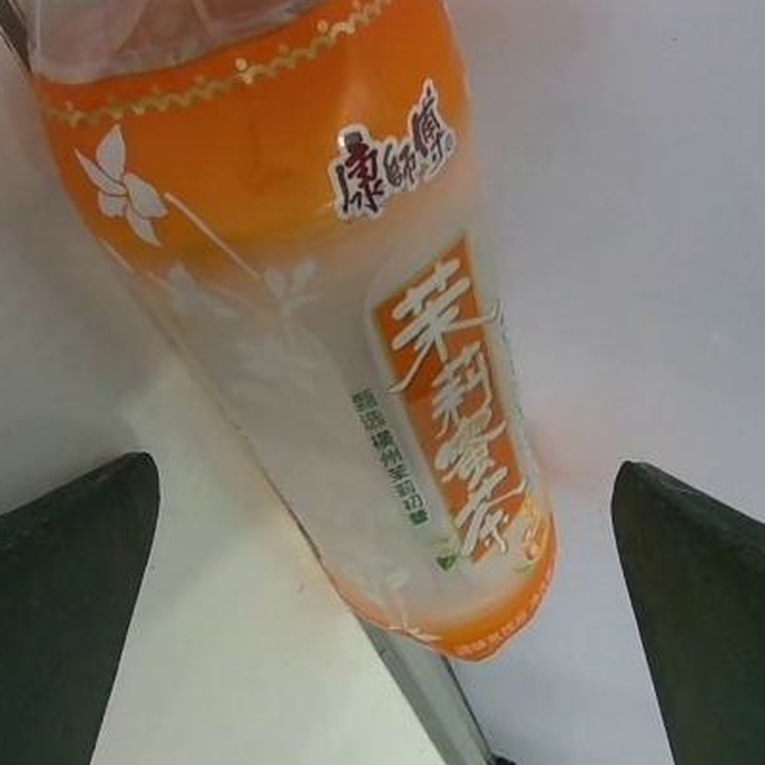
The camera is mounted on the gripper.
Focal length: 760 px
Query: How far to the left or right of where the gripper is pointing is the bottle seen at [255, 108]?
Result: 1.5 cm left
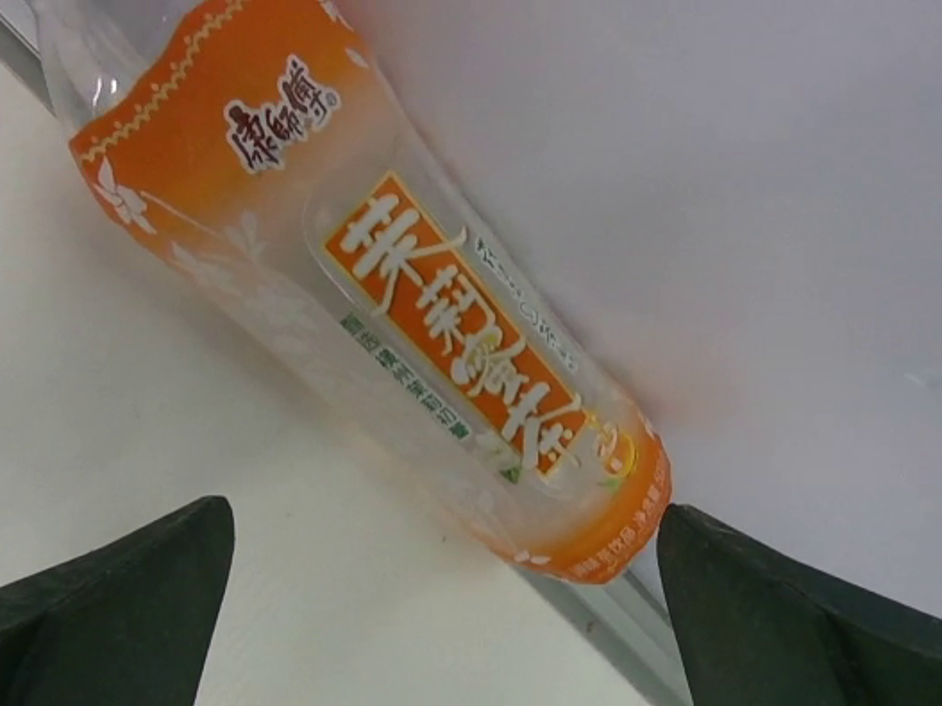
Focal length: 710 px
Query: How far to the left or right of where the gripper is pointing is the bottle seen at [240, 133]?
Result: 3.6 cm left
